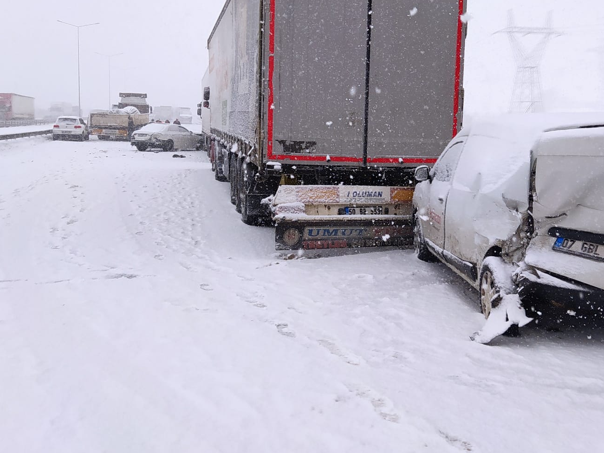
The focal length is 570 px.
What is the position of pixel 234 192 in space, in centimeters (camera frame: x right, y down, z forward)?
(-129, -66, 1124)

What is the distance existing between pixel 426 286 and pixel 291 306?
5.22ft

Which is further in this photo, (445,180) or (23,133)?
(23,133)

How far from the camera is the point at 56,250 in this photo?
26.6ft

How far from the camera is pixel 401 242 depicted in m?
8.12

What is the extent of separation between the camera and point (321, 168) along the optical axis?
7811 millimetres

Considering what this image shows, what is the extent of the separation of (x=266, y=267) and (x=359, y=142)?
6.66ft

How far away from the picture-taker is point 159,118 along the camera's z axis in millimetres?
66013

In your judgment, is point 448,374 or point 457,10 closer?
point 448,374

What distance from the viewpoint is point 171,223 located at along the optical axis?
999 centimetres

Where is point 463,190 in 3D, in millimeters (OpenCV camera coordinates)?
(1614, -358, 5588)

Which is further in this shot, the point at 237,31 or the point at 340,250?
the point at 237,31

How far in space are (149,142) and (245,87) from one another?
19941 millimetres

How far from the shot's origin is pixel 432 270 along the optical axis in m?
6.96

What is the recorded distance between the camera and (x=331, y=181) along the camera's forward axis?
7980 millimetres

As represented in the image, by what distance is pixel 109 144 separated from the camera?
33.1 metres

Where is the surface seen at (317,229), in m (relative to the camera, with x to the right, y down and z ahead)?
(0.22, 0.03, 7.70)

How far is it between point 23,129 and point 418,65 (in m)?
45.1

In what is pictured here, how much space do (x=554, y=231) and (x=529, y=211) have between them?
0.83 feet

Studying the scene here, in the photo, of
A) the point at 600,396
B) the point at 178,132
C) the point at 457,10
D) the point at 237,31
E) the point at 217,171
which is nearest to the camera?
the point at 600,396

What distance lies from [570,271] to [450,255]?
1.75 meters

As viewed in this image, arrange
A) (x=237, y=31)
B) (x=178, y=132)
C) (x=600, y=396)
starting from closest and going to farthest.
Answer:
1. (x=600, y=396)
2. (x=237, y=31)
3. (x=178, y=132)

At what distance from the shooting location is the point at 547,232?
4.46m
